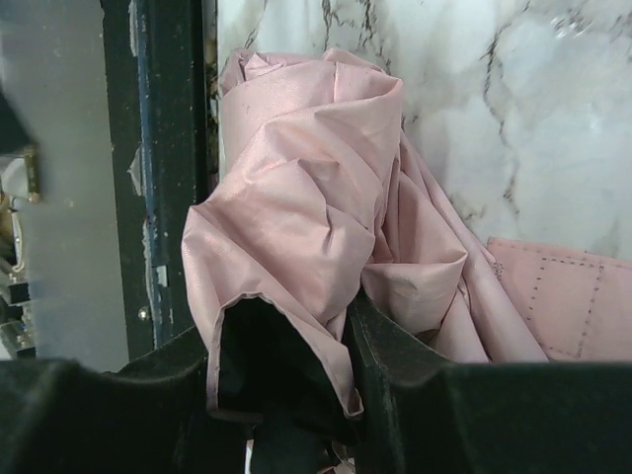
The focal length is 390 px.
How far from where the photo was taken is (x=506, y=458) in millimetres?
28

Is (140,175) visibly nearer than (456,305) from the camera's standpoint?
No

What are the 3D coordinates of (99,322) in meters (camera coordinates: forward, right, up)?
(0.398, -0.227, -0.086)

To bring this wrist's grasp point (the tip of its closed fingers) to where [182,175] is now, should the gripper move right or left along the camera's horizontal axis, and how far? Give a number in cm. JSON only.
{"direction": "left", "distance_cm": 8.2}

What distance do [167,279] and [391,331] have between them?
0.234 m

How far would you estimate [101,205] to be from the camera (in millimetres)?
350

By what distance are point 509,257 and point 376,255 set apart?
1.60 inches

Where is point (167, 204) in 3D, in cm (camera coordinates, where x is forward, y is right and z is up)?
(26.8, -10.5, 2.4)

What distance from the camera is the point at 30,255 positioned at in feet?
1.857

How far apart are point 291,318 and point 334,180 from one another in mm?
34

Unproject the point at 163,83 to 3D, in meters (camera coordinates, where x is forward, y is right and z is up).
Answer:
(0.249, -0.101, 0.101)

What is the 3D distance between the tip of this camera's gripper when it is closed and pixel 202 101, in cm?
15.3

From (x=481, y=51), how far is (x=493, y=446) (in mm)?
120

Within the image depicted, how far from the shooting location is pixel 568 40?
0.334 feet

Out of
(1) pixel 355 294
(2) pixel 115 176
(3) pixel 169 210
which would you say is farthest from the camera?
(2) pixel 115 176

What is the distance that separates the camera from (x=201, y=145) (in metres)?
0.243

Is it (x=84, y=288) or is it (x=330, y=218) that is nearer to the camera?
(x=330, y=218)

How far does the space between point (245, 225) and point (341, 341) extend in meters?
0.037

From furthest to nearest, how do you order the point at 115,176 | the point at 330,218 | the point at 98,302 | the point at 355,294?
the point at 98,302 → the point at 115,176 → the point at 355,294 → the point at 330,218

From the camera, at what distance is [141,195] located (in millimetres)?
290

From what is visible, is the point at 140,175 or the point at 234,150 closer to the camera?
the point at 234,150

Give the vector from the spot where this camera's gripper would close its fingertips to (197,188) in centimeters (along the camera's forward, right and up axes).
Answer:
(9.5, -7.1, 5.2)

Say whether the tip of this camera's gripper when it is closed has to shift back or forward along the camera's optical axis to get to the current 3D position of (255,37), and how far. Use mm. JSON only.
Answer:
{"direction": "forward", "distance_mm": 37}

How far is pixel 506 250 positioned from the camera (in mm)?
119

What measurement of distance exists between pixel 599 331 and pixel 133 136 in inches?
11.75

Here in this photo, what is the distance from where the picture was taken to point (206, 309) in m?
0.086

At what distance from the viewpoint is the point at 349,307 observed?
0.338 feet
